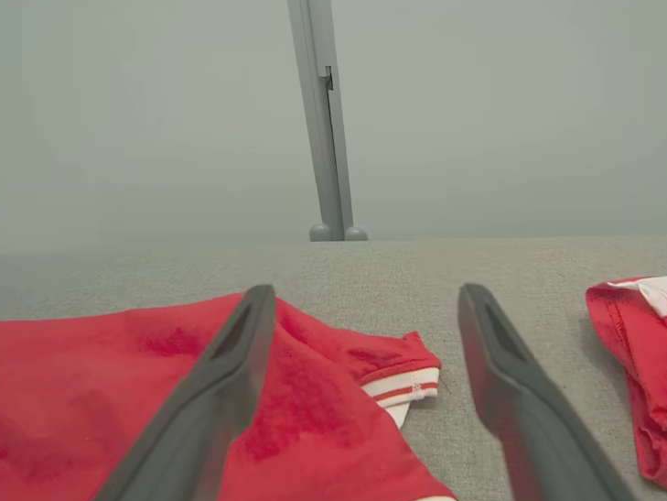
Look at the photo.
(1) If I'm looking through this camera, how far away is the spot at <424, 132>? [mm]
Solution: 679 millimetres
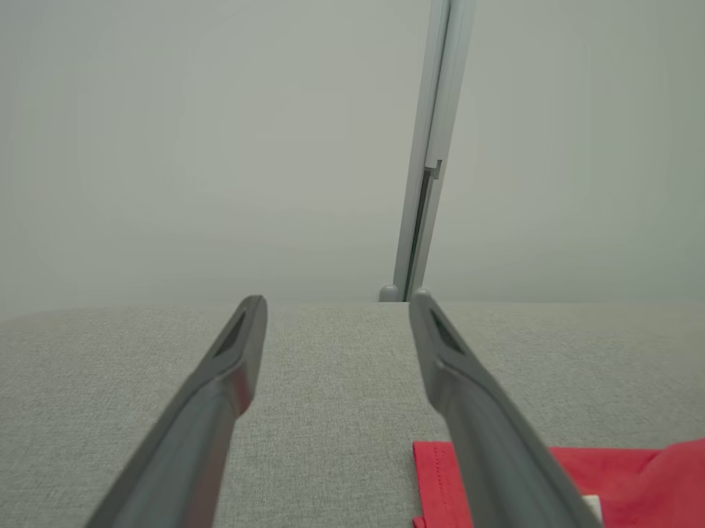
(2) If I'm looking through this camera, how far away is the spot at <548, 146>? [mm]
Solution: 674 millimetres
